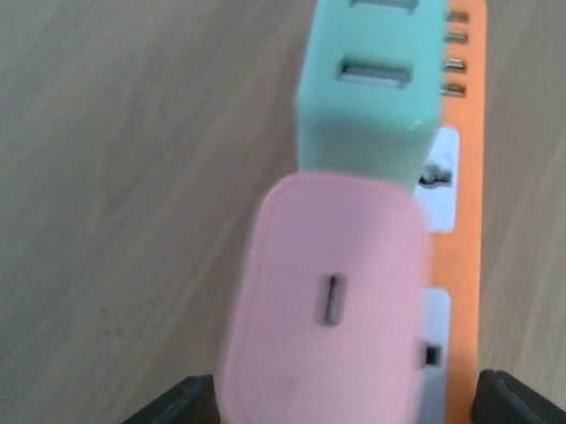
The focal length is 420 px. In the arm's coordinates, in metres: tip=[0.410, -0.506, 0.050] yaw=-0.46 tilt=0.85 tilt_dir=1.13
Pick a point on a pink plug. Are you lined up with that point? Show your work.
Pink plug: pixel (328, 322)
Going straight down, the gripper lands at: (345, 401)
Error right in the picture ~ -0.001 m
Error up in the picture ~ 0.009 m
Picture right, in the arm's axes = (cos(yaw), sin(yaw)) = (cos(-0.46), sin(-0.46)) = (0.896, -0.444)
Picture up, in the arm's axes = (-sin(yaw), cos(yaw)) = (0.444, 0.896)
Move = error right * picture right + error up * picture up = -0.001 * (0.896, -0.444) + 0.009 * (0.444, 0.896) = (0.003, 0.009) m
New position = tip + move = (0.410, -0.506) + (0.003, 0.009) = (0.413, -0.497) m
Distance to move = sqrt(0.003**2 + 0.009**2) = 0.009 m
Lined up (within 0.02 m)? 0.009 < 0.02, so yes
